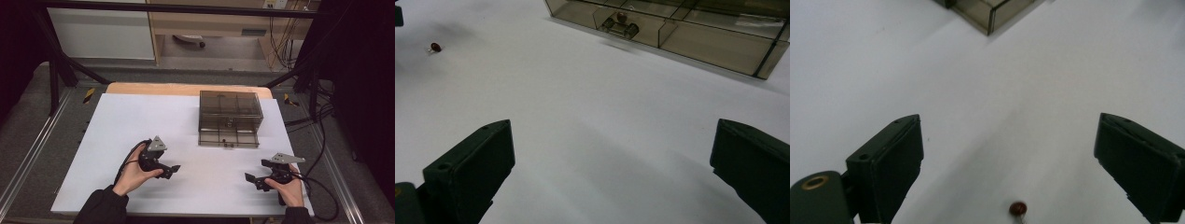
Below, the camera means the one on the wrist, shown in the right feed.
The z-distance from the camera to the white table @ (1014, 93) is 17.6 centimetres.
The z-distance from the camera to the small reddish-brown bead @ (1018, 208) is 13.1 centimetres.
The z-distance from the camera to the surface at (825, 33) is 19.7 centimetres.
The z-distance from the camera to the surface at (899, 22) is 21.1 centimetres.
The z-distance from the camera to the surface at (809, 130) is 15.1 centimetres.
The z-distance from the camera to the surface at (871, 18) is 21.1 centimetres.
